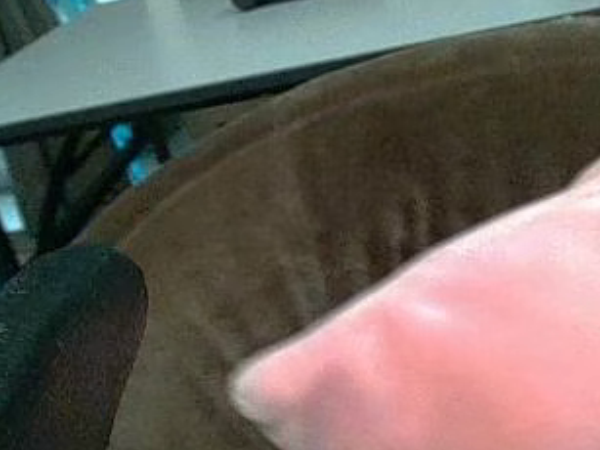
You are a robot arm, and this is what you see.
How much distance separates the camera from point <497, 190> in cm?
60.0 cm.
Give me the range from the camera to point <315, 198>. In cm, please.
64.9 cm.
How far does point <247, 323> lie from the point of view of this shot in cm?
64.1 cm.
Depth estimate for point <133, 210>, please. In cm, please.
66.8 cm.
Calculate the distance from point <462, 196> to point <133, 210>. In cm, please.
26.7 cm.
In the actual world, point <315, 198> is how far from point <247, 323> in cm?
11.4 cm.
Kindly provide the distance between point <223, 227> and point <497, 190>. In cm, please.
21.7 cm.
Has point <202, 409> got more than 30 cm of space between it and the camera?
Yes.
